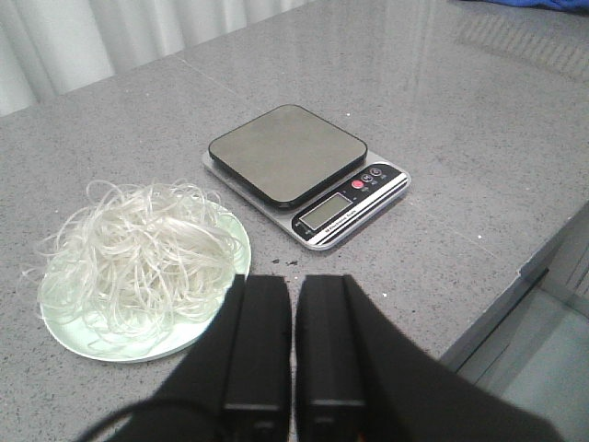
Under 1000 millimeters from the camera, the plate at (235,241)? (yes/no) yes
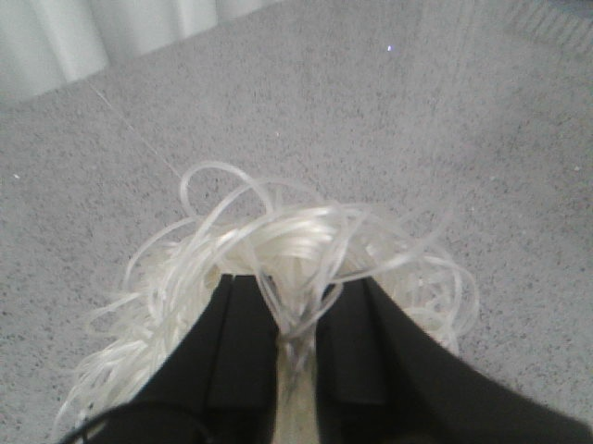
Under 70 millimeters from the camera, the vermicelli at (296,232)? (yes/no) no
